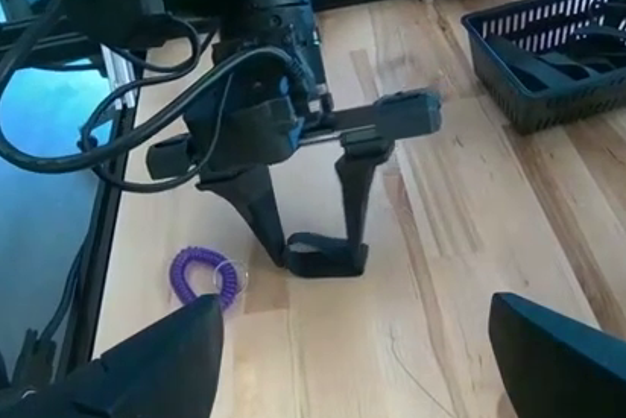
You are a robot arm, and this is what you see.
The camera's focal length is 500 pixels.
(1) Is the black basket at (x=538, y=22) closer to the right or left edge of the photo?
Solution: right
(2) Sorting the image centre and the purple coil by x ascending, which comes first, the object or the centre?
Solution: the object
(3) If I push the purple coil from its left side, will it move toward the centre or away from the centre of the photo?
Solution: toward the centre
